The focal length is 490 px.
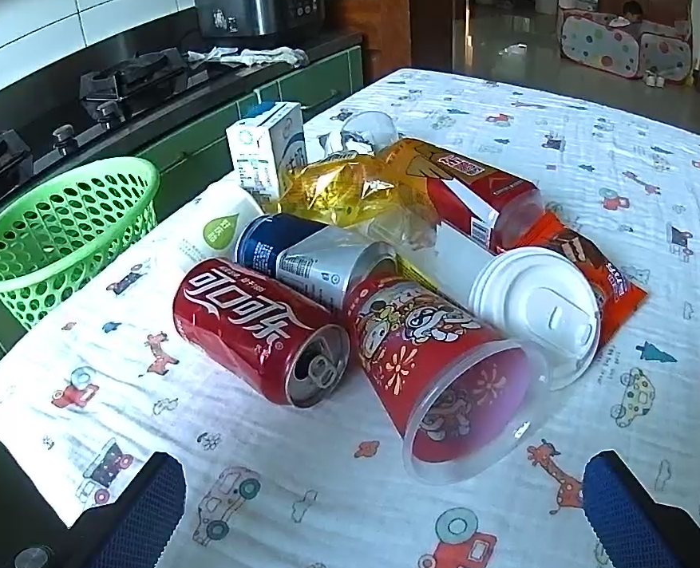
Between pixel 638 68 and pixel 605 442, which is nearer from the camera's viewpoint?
pixel 605 442

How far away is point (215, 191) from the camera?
0.391m

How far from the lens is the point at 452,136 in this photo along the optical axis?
57.2cm

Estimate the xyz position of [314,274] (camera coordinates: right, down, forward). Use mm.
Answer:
(-23, -6, 313)

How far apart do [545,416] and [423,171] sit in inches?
8.52

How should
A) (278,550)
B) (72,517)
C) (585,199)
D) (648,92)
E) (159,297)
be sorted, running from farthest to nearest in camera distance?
1. (648,92)
2. (585,199)
3. (159,297)
4. (72,517)
5. (278,550)

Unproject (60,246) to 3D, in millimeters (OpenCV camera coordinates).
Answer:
(-433, -62, 642)

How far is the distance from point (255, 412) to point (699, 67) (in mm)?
4528

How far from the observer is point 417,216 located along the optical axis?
38.0cm

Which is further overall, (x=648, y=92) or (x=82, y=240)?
(x=648, y=92)

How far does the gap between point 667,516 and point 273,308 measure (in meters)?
0.232

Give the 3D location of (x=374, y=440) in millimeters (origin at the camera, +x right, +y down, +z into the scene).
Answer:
(14, 91, 276)

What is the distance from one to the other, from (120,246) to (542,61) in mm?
3892

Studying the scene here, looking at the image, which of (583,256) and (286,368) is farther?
(583,256)

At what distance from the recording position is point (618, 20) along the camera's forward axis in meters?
3.105

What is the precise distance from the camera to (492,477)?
249mm

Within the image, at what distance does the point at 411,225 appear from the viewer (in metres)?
0.379

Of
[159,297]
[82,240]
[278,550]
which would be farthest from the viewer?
[82,240]

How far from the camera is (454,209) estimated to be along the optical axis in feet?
1.206

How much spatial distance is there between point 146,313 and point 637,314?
391 millimetres

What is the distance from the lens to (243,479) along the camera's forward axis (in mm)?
264

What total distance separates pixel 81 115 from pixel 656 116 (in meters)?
3.157

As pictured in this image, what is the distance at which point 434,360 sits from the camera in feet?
0.728
